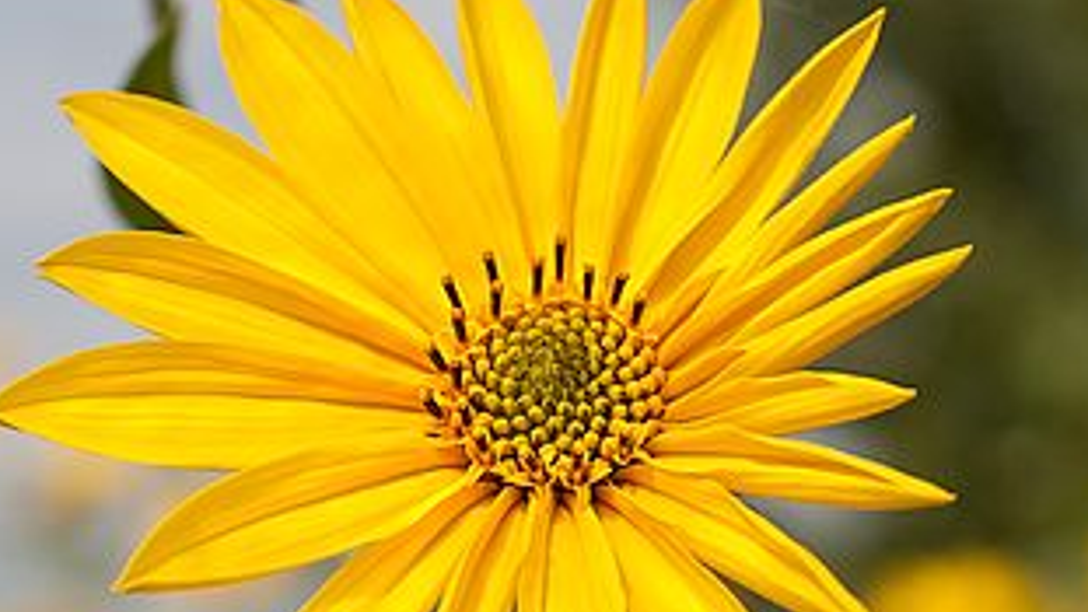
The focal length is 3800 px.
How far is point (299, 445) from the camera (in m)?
0.30
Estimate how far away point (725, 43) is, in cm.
31.1
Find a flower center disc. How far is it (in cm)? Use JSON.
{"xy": [554, 396], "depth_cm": 31.1}
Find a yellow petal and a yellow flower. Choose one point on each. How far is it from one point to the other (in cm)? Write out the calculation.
Yellow petal: pixel (201, 407), depth ≈ 30.5 cm
Yellow flower: pixel (498, 347), depth ≈ 32.3 cm
Difference in the image plane ≈ 2.4 cm
Depth difference = 32.3 − 30.5 = 1.8 cm
Total distance = √(difference in the image plane² + depth difference²) = √(2.4² + 1.8²) = 3.0 cm
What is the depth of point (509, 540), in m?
0.31
